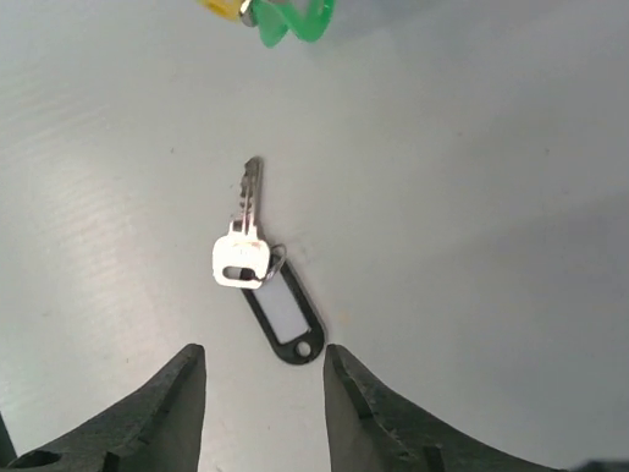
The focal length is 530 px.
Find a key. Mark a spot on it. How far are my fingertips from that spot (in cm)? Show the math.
Where the fingertips would meet: pixel (263, 354), depth ≈ 14.9 cm
Key: pixel (241, 253), depth ≈ 21.5 cm
Forward = object depth − fingertip depth = 21.5 − 14.9 = 6.6 cm
Right of the fingertips ≈ -1.0 cm
Down from the fingertips ≈ -3.3 cm
Straight-line distance = √(forward² + right² + down²) = √(6.6² + (-1.0)² + (-3.3)²) = 7.4 cm
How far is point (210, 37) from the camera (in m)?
0.217
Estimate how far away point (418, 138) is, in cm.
20.6
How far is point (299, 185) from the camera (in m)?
0.214
